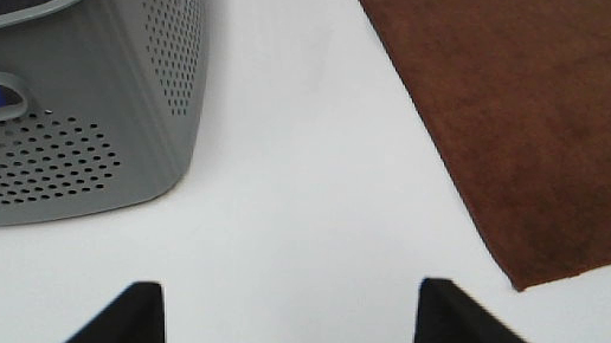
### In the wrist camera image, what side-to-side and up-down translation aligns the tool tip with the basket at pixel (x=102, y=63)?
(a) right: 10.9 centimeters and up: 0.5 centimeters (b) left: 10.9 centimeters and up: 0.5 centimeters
(b)

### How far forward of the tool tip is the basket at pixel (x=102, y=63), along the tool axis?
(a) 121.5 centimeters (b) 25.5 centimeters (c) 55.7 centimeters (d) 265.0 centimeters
(b)

